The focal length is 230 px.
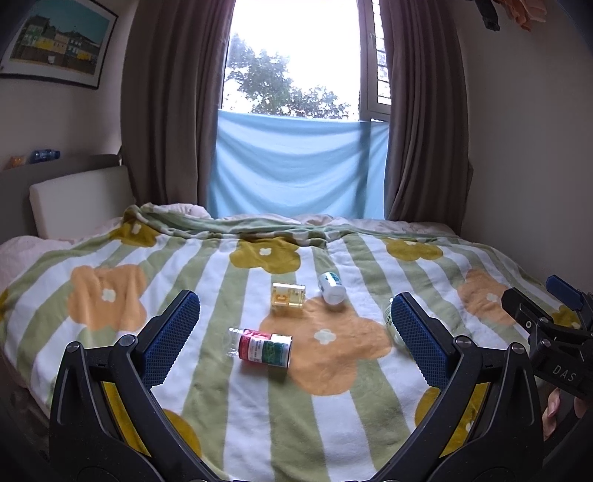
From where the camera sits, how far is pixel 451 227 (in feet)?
3.815

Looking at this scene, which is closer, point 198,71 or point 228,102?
point 198,71

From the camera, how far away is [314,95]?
1.238 metres

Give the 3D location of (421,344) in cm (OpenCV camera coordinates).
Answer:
(5.4, 4.9, 8.0)

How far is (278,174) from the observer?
3.953 ft

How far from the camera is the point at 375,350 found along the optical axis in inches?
15.57

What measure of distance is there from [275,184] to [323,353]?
3.183 feet

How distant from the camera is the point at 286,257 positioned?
2.480 feet

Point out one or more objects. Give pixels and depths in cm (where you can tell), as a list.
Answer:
- white bottle [331, 287]: 54.1 cm
- green-labelled bottle [387, 315]
- red-labelled bottle [264, 346]: 33.0 cm

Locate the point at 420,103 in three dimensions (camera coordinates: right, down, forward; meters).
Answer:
(0.731, -0.763, 1.057)

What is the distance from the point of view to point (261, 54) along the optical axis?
3.713 ft

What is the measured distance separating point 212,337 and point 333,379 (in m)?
0.243

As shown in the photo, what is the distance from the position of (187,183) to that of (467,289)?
1.173m

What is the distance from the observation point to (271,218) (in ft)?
3.221

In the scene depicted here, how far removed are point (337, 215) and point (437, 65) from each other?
1.216m

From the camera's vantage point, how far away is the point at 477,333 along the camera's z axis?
1.283ft

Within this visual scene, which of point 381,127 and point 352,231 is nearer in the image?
point 352,231

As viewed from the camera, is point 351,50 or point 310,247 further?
point 351,50
